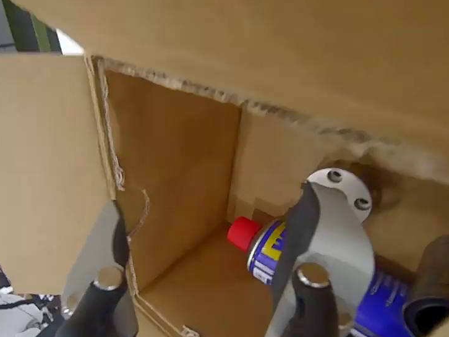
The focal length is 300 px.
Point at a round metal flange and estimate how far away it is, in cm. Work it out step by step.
Location: (343, 180)
Edge pixels: (321, 169), (372, 208)
Apparent size = √((372 - 321)² + (208 - 169)²) = 64 px
Real size ≈ 4.9 cm
Depth = focal length · real size / apparent size = 300 · 4.9 / 64 = 23.0 cm
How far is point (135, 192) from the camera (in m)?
0.225
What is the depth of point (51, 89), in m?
0.162
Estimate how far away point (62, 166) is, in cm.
19.4
